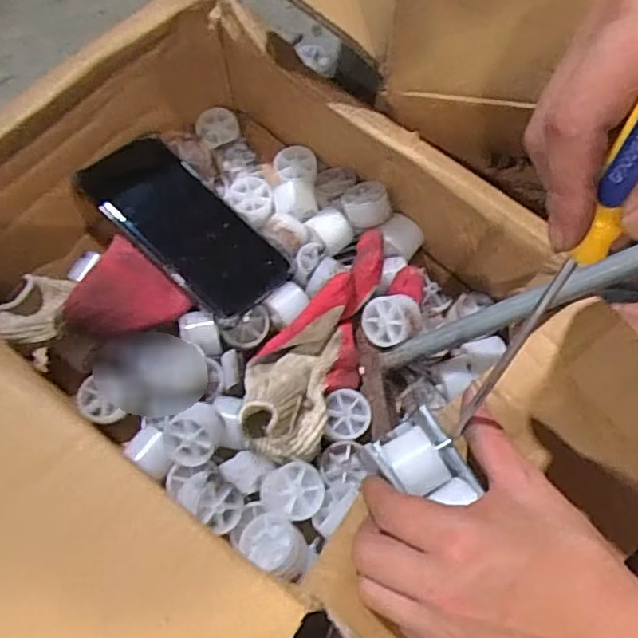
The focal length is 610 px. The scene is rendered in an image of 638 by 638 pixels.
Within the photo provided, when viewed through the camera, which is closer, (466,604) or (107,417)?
(466,604)

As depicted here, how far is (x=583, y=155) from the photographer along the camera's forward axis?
19.7 centimetres

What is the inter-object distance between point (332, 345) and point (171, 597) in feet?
0.666

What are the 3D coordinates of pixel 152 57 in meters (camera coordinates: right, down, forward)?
(-0.120, -0.190, 0.440)

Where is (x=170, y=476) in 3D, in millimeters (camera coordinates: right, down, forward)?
(-98, 103, 399)

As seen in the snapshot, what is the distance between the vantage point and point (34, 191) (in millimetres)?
447

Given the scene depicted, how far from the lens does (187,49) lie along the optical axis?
0.457 m

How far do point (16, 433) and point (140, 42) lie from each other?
0.909 ft

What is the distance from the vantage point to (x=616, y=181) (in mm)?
203

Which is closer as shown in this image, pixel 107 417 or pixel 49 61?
pixel 107 417

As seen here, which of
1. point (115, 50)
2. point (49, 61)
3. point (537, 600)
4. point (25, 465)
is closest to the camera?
point (537, 600)

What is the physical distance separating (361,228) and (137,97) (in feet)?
0.648

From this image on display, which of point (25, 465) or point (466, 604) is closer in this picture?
point (466, 604)

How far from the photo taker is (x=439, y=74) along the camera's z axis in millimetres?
377

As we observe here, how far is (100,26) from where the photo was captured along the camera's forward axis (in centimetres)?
62.4

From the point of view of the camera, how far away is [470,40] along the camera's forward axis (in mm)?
364

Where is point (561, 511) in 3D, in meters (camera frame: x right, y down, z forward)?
(0.113, 0.090, 0.285)

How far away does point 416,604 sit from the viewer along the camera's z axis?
0.910ft

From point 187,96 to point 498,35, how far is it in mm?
256

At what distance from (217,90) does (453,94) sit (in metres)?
0.217

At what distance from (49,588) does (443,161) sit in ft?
1.072

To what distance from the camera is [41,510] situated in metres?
0.295

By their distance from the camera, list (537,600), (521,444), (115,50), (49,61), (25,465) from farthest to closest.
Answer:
1. (49,61)
2. (115,50)
3. (521,444)
4. (25,465)
5. (537,600)
